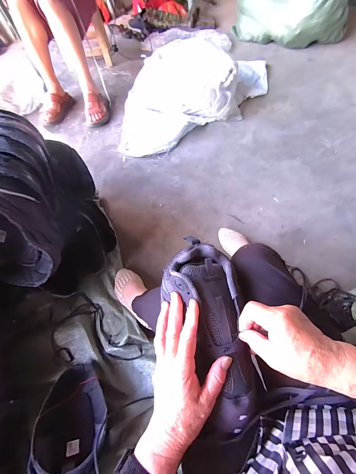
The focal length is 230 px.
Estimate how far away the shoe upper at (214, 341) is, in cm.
31.6
